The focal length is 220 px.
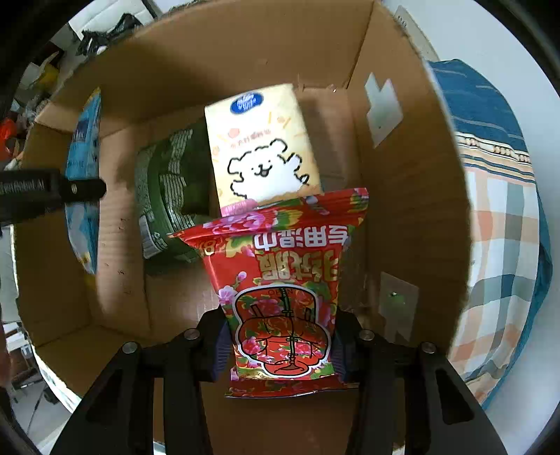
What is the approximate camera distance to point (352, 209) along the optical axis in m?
0.073

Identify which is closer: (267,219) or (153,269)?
(267,219)

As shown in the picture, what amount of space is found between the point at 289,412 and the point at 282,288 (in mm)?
94

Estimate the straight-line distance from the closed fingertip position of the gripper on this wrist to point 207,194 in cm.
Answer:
9.3

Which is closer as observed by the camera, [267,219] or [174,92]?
[267,219]

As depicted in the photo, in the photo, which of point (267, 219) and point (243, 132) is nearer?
point (267, 219)

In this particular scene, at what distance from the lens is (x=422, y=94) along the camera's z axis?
6.0 cm

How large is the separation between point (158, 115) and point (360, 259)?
0.239 meters

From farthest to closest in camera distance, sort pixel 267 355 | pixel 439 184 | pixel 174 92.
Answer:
pixel 174 92 → pixel 267 355 → pixel 439 184

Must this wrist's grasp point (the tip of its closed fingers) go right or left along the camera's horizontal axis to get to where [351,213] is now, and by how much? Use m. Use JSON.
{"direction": "right", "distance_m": 0.026}

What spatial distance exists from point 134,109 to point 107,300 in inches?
8.35

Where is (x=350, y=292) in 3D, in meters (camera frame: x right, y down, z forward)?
(0.058, 0.045, 0.159)

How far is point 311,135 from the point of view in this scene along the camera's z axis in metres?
0.161

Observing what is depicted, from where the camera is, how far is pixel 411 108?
2.87 inches

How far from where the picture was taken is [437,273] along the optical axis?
7.0 cm

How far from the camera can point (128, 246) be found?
18.0cm

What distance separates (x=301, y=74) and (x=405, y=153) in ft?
0.361

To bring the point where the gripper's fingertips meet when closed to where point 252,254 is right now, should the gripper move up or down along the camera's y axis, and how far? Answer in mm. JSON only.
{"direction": "up", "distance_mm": 29}

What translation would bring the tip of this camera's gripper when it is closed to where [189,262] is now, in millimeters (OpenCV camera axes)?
(-76, -13, 44)

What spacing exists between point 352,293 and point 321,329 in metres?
0.083

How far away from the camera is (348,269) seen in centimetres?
15.9

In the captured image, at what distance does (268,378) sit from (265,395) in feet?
0.035

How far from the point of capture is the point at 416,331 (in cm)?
8.2

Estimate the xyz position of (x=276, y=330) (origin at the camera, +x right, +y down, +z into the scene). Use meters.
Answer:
(0.000, 0.042, 0.088)

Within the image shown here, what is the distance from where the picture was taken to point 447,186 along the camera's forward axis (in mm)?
60

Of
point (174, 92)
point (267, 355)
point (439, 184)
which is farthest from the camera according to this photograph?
point (174, 92)

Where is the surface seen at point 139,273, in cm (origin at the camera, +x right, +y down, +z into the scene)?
(-13.5, 3.8, 17.9)
